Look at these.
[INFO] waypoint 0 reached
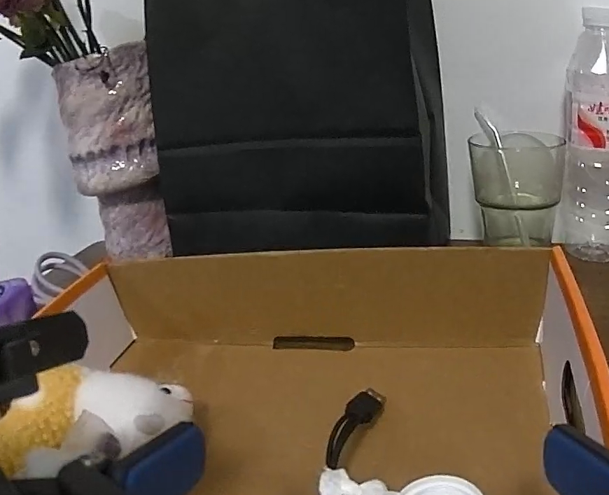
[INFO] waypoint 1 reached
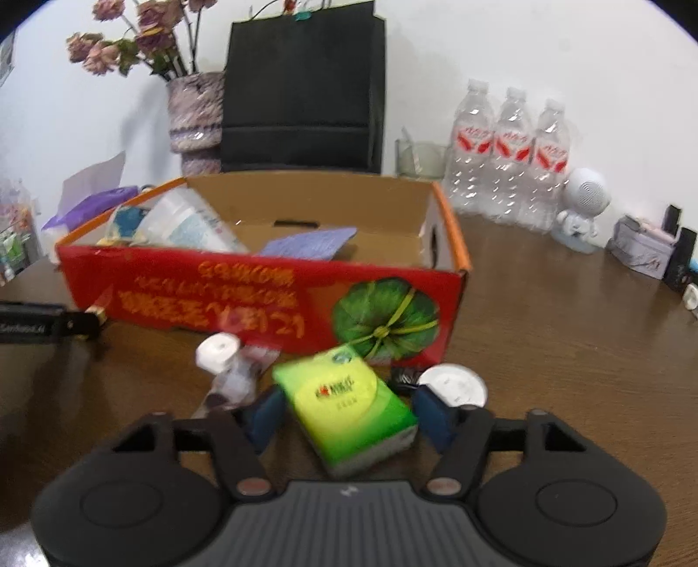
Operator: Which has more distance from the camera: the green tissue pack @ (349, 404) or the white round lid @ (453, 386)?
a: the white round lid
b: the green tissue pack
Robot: a
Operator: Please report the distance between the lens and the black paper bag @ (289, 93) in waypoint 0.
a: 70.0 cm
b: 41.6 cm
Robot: b
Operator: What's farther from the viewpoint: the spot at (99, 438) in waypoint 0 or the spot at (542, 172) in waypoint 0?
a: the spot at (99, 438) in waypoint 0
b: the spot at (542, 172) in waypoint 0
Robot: b
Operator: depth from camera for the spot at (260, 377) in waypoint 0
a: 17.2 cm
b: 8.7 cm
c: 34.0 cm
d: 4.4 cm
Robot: c
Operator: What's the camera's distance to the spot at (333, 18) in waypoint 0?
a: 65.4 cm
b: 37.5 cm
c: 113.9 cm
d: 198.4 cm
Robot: b
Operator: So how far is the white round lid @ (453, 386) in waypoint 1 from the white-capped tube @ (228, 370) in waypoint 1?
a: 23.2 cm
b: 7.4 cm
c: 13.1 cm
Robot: c
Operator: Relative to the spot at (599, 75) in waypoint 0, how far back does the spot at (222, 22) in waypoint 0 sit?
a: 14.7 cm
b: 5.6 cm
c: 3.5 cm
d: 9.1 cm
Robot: b
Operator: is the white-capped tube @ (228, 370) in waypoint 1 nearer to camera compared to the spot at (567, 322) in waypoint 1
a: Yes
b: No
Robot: a
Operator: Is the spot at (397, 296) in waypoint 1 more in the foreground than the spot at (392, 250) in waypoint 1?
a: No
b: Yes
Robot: b
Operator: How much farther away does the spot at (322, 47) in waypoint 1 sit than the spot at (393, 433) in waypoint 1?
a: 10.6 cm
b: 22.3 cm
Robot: b
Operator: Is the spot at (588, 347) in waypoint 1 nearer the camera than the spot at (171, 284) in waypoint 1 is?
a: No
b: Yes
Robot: a
